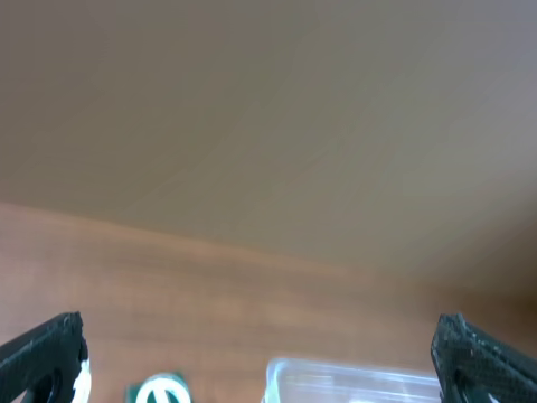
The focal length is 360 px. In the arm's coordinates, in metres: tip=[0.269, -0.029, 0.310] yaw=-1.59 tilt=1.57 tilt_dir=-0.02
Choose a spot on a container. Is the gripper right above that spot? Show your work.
Container: pixel (302, 381)
Spot straight below the gripper: below the image
Offset right in the image: about 0.131 m
Offset up in the image: about 0.194 m
Image right, in the arm's axes = (cos(yaw), sin(yaw)) = (cos(-1.59), sin(-1.59)) = (-0.019, -1.000)
Image up, in the arm's axes = (-sin(yaw), cos(yaw)) = (1.000, -0.019)
Move = offset right * image right + offset up * image up = 0.131 * (-0.019, -1.000) + 0.194 * (1.000, -0.019) = (0.192, -0.135) m
New position = tip + move = (0.269, -0.029) + (0.192, -0.135) = (0.461, -0.164) m
Length of the move = sqrt(0.192^2 + (-0.135)^2) = 0.235 m
Lined up (within 0.02 m)? 0.235 >= 0.02, so no
